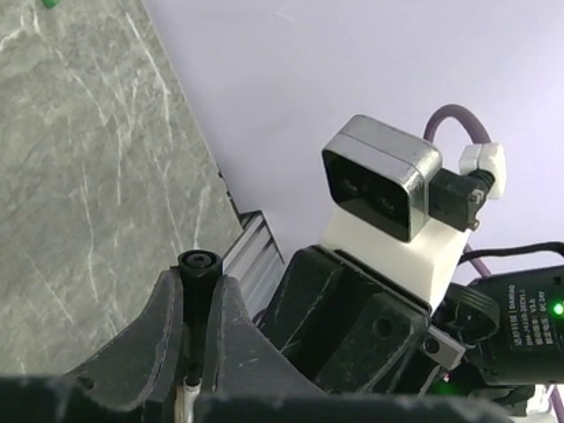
### Estimate how far from the lens the point at (x=348, y=173) is. Tell me briefly.
Roughly 0.219 m from the viewpoint.

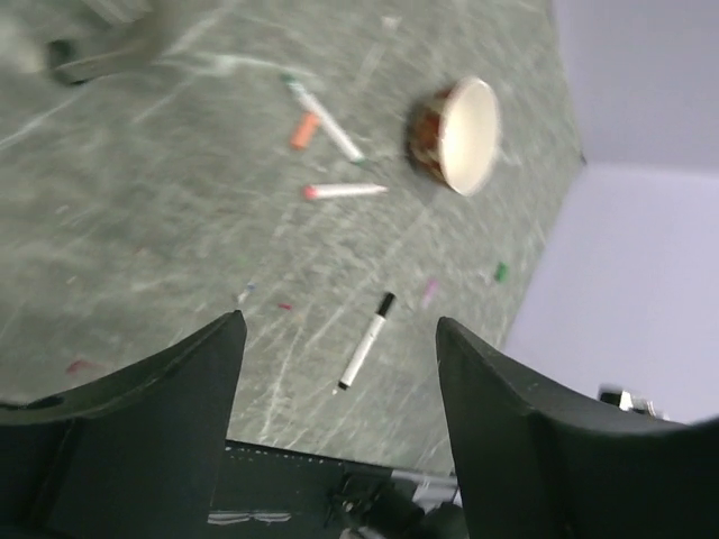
### Estimate how far from the lens the point at (x=116, y=519) is. Tell me briefly.
Roughly 0.074 m from the viewpoint.

